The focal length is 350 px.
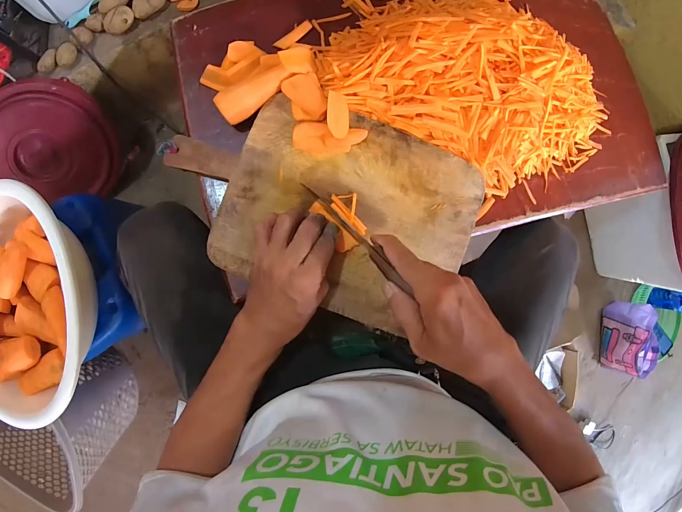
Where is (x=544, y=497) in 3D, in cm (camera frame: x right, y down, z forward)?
(16.6, 18.5, 19.5)

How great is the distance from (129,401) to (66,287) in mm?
553

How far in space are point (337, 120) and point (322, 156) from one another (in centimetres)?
4.6

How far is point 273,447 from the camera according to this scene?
10.19 inches

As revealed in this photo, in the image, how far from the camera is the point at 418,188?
1.362 ft

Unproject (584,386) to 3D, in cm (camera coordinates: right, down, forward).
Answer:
(85.5, 42.0, 95.0)

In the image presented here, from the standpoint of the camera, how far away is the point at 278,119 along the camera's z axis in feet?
1.303

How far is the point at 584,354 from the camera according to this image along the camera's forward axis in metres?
0.950

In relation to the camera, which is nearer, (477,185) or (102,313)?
(477,185)

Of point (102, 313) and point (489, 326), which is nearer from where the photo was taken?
point (489, 326)

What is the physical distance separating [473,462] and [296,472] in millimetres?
137

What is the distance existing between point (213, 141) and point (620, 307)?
1216mm

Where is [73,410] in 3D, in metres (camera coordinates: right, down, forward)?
(-0.511, 0.274, 0.475)

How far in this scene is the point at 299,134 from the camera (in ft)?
1.293

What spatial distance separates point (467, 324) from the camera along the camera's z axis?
28.9 centimetres

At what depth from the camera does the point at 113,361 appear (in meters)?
0.749

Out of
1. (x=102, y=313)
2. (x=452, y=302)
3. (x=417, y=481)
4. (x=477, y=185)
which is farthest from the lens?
(x=102, y=313)

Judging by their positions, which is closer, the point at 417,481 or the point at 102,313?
the point at 417,481

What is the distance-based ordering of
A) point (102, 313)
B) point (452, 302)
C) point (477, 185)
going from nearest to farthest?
point (452, 302), point (477, 185), point (102, 313)

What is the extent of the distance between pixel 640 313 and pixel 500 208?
87.1cm

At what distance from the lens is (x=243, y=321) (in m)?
0.361

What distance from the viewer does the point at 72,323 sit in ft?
1.079

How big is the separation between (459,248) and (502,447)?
0.782ft
